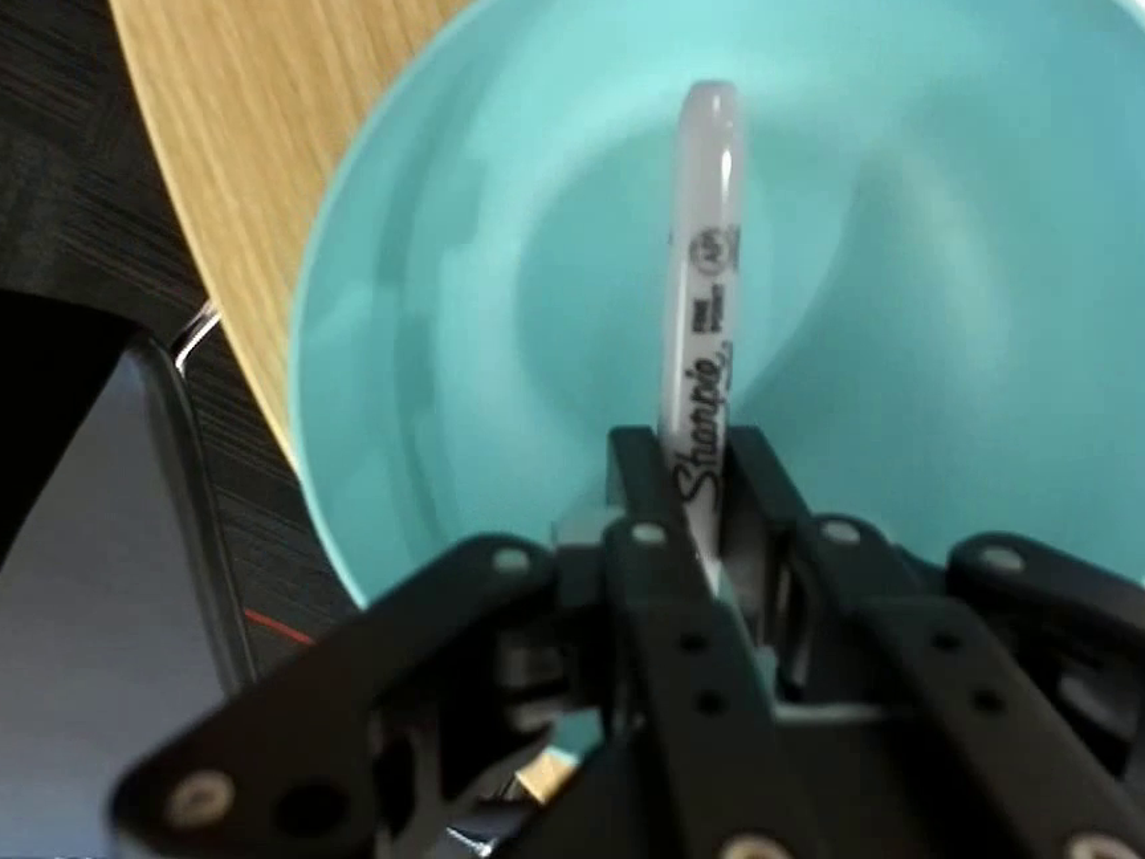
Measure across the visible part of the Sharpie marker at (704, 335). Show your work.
Actual span: about 1.0 cm
Edge pixels: (666, 334), (731, 337)
Apparent span = sqrt((731 - 666)^2 + (337 - 334)^2) = 65 px
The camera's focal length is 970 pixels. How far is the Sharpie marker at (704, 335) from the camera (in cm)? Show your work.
Depth = focal length * actual span / apparent span = 970 * 1.0 / 65 = 14.9 cm
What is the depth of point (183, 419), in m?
0.527
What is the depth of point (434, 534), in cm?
18.6
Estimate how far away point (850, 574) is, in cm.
11.7
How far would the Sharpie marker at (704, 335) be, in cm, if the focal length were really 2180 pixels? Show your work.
Depth = focal length * actual span / apparent span = 2180 * 1.0 / 65 = 33.5 cm
